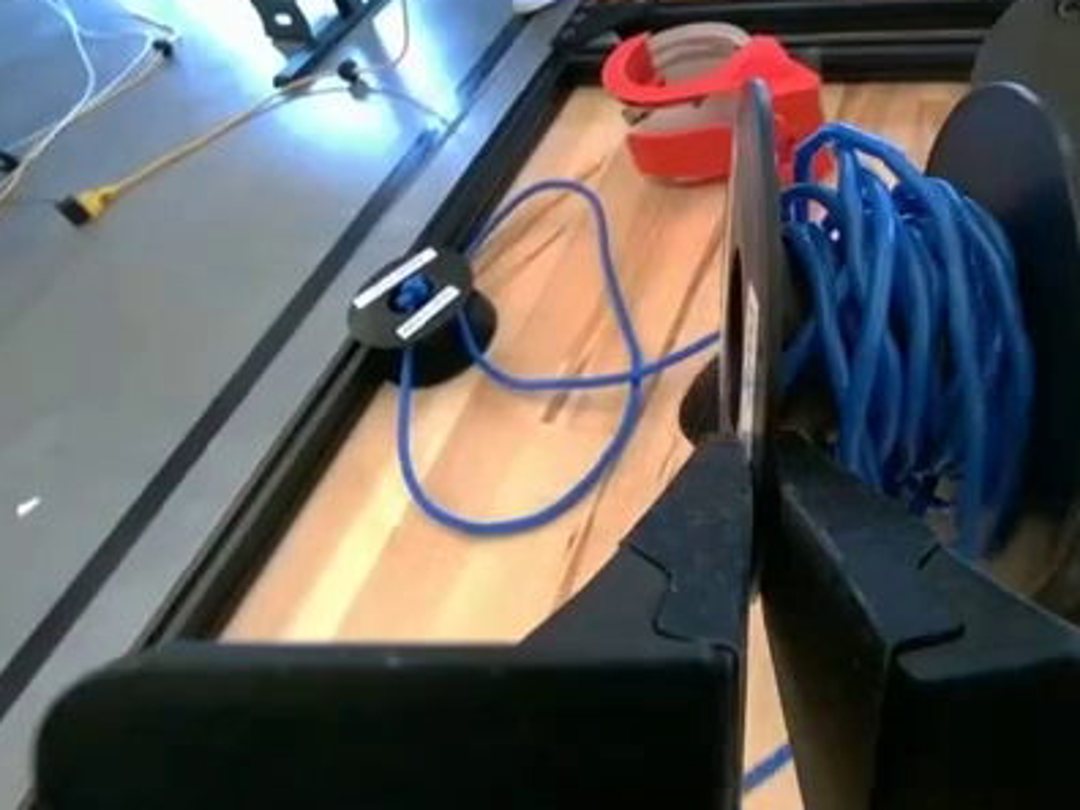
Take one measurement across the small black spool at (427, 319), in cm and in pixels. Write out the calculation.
True size ≈ 7.1 cm
Edge pixels: (383, 267), (468, 367)
Apparent size = √((468 - 383)² + (367 - 267)²) = 131 px
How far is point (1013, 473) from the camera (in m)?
0.118
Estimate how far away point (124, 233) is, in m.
2.449
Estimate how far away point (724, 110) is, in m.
0.461
